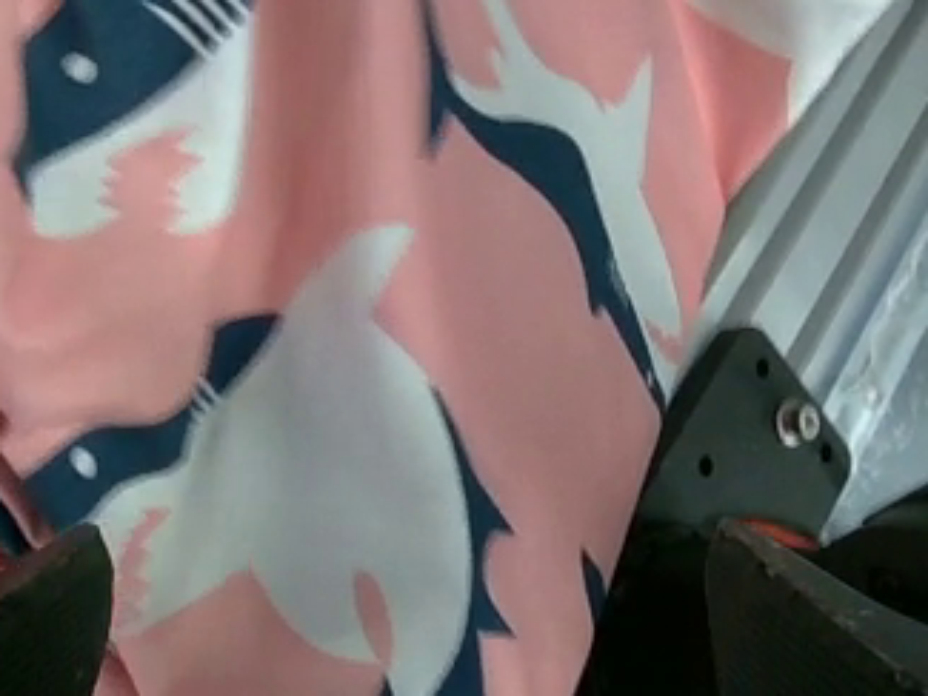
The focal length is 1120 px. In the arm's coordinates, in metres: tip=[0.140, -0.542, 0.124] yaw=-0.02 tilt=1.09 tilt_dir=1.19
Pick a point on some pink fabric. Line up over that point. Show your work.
Pink fabric: at (424, 352)
Spot straight below the gripper: (214, 547)
Error right in the picture ≈ 0.035 m
Error up in the picture ≈ 0.037 m
Picture right, in the arm's axes = (cos(yaw), sin(yaw)) = (cos(-0.02), sin(-0.02)) = (1.000, -0.020)
Picture up, in the arm's axes = (-sin(yaw), cos(yaw)) = (0.020, 1.000)
Move = error right · picture right + error up · picture up = 0.035 · (1.000, -0.020) + 0.037 · (0.020, 1.000) = (0.036, 0.036) m
Goal = tip + move = (0.140, -0.542) + (0.036, 0.036) = (0.176, -0.506) m
Distance to move = √(0.036² + 0.036²) = 0.051 m
Lined up before moving (within 0.02 m)? 0.051 ≥ 0.02, so no
